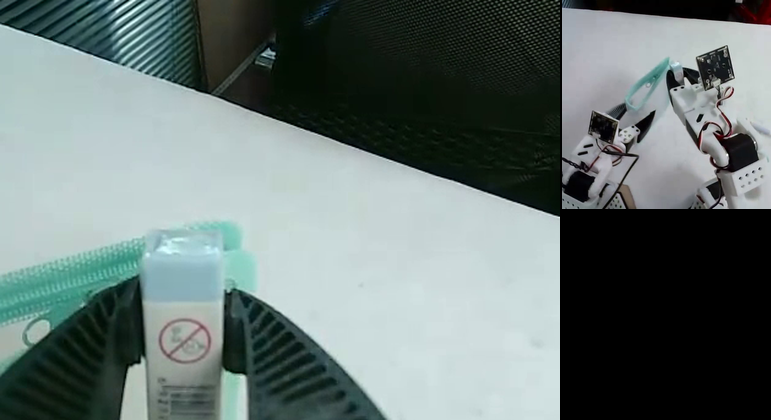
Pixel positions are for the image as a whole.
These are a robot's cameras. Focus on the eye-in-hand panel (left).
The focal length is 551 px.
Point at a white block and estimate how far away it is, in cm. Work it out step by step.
Position in the image: (185, 365)
Edge pixels: (146, 367), (220, 367)
Size in pixels = 220 - 146 = 74 px
Actual size ≈ 1.7 cm
Depth = focal length * actual size / size in pixels = 551 * 1.7 / 74 = 12.7 cm
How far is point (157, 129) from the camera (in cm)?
51.8
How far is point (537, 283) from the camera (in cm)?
40.6
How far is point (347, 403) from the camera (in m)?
0.093
